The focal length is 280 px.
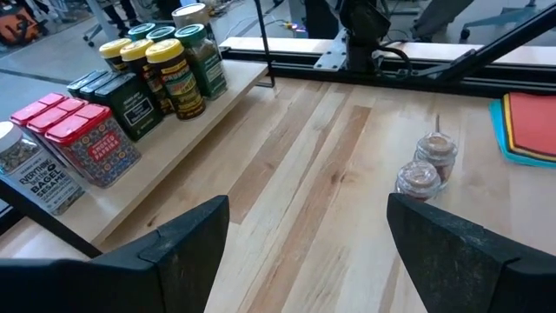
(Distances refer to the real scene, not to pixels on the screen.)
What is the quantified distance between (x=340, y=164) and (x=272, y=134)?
0.125 meters

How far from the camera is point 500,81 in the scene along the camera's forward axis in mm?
409

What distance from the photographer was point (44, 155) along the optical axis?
0.306 metres

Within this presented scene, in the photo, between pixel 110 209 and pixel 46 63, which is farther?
pixel 46 63

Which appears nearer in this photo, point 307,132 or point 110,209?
point 110,209

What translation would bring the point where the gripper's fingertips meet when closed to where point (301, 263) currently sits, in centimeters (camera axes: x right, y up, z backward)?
(1.3, -8.8, -17.9)

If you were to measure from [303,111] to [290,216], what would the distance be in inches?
8.22

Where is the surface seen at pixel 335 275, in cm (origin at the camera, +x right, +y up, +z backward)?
(5.5, -11.4, -27.4)

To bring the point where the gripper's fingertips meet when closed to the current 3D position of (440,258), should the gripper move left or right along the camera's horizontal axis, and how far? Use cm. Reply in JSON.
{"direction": "right", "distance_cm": 3.4}

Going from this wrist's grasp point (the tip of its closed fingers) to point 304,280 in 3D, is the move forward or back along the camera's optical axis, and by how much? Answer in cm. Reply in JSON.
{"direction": "forward", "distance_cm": 16.6}

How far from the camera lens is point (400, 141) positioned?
388mm

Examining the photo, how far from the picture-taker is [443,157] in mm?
289

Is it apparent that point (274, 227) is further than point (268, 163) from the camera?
No

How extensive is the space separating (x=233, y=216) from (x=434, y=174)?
227 mm

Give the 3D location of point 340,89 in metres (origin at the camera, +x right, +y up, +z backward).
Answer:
(0.110, 0.126, -0.507)

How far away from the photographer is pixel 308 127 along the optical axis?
0.445 meters

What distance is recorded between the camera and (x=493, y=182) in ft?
1.040

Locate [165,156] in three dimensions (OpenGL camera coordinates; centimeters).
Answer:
(-15.5, 0.3, -38.0)

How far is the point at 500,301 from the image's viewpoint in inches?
2.27

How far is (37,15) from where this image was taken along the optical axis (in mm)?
4232

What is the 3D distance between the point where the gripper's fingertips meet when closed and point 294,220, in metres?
0.224

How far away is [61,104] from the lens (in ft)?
1.185

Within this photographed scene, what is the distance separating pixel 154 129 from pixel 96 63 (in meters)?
3.331

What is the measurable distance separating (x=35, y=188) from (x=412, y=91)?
532 mm

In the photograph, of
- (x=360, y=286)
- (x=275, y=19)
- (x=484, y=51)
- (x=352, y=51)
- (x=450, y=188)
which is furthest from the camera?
(x=275, y=19)

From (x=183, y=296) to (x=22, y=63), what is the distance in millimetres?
4815

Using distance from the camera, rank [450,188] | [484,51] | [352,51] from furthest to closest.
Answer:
1. [352,51]
2. [484,51]
3. [450,188]
